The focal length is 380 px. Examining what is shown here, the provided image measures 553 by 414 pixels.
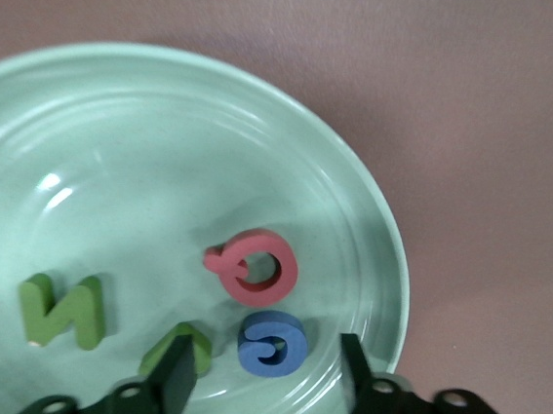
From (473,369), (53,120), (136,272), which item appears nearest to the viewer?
(53,120)

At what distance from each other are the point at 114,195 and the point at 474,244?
0.15m

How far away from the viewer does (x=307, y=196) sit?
14.7cm

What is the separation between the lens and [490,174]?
15.5 cm

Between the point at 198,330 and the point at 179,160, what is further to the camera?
the point at 198,330

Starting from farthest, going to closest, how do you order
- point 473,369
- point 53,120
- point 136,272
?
point 473,369, point 136,272, point 53,120

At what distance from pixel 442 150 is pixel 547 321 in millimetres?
107

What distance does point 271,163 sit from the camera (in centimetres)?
14.3

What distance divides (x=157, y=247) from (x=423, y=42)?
131mm

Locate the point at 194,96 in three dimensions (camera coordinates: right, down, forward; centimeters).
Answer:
(-2.8, -3.7, 13.0)

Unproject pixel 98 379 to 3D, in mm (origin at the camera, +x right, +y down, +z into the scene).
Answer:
(-82, 79, 173)

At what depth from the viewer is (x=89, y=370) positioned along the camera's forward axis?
0.17 metres

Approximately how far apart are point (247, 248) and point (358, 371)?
0.202 ft

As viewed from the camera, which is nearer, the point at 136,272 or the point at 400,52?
the point at 400,52

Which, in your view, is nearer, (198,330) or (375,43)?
(375,43)

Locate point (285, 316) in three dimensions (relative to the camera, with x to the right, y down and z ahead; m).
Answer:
(0.004, 0.048, 0.165)

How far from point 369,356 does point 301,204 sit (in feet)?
0.23

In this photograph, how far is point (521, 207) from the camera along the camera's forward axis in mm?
160

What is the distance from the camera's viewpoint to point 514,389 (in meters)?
0.19

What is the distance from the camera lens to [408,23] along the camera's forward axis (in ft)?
0.45

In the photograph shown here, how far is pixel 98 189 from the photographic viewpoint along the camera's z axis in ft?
0.48

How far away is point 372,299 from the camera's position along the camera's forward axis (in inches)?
6.00

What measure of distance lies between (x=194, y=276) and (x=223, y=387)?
0.06m
